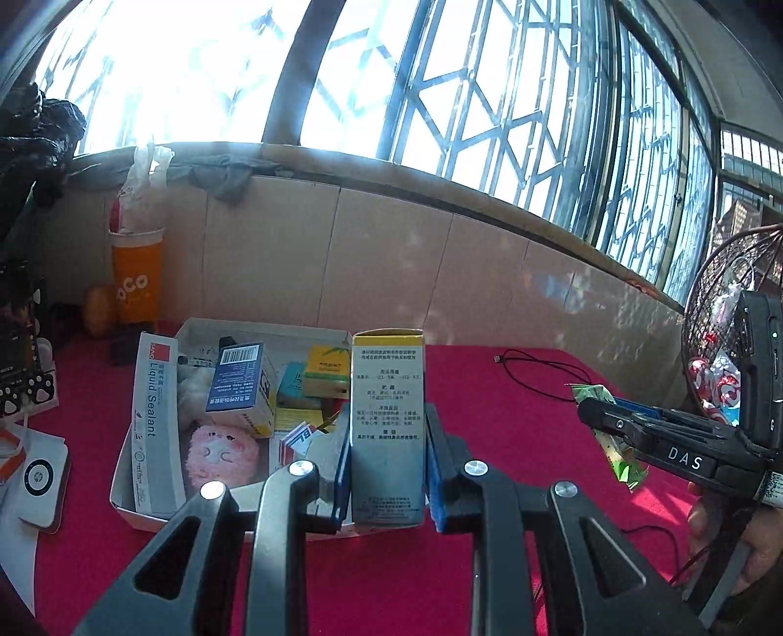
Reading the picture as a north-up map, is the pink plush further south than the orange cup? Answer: Yes.
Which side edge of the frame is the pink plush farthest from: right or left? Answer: Right.
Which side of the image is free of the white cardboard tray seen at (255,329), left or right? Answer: Right.
